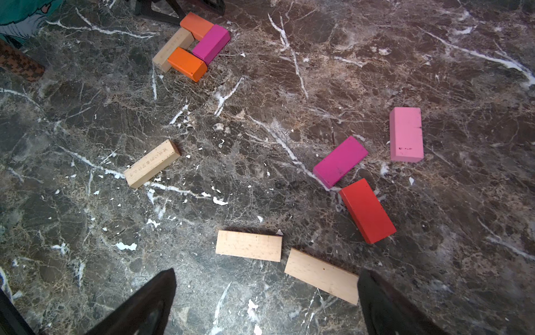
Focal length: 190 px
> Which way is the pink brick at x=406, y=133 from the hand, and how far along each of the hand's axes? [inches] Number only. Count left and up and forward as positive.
[-6.5, 1.1, 6.1]
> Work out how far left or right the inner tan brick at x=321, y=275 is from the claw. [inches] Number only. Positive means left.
-2.3
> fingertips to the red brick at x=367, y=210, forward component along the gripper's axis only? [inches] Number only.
4.1
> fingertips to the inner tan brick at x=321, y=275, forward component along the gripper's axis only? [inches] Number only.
2.6
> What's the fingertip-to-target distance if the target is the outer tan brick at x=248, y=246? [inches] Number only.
4.8
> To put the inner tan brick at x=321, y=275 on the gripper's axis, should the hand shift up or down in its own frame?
down
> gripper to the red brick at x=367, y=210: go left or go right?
right
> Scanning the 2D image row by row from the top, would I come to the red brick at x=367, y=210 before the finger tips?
yes
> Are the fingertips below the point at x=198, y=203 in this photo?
yes
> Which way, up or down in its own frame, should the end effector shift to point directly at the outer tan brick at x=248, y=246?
down
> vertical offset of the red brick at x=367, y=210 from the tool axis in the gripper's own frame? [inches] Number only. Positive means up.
-1.5
